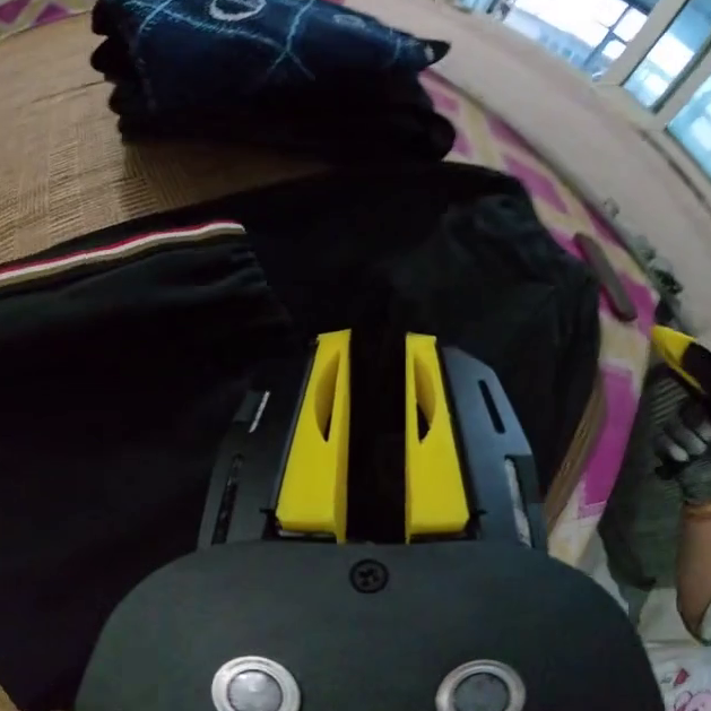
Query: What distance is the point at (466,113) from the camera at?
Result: 715 mm
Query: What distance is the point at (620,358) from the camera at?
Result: 413 mm
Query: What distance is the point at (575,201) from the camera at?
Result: 691 mm
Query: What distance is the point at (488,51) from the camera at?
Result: 741 mm
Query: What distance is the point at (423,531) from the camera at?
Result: 63 mm
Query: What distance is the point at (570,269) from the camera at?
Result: 322 mm
